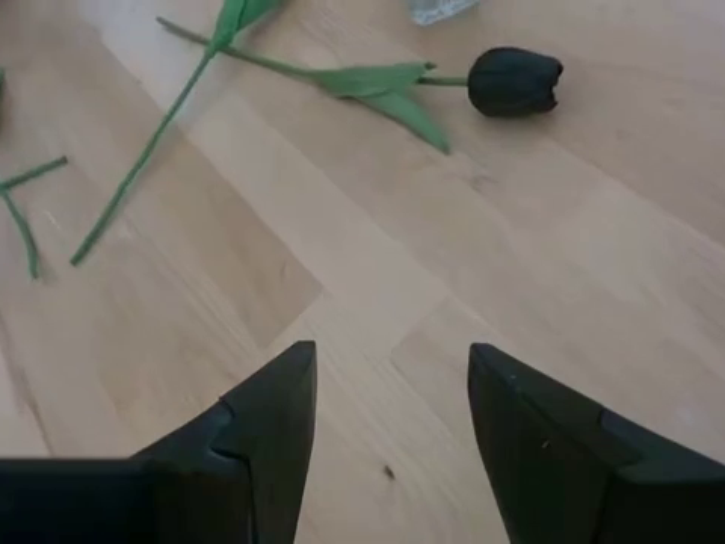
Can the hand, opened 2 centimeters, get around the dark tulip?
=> No
